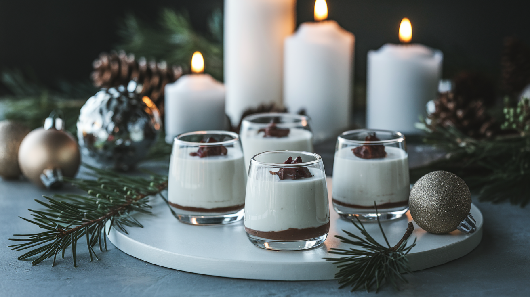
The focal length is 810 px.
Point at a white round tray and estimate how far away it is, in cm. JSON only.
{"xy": [272, 263], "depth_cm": 55.0}
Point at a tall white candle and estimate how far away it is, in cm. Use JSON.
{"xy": [401, 83], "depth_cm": 88.9}
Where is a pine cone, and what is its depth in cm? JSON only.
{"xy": [135, 72], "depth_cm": 97.7}
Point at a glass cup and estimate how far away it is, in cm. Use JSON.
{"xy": [286, 201], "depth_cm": 56.4}
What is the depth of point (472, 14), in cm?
128.9
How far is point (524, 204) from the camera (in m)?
0.710
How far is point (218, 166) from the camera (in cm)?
62.7
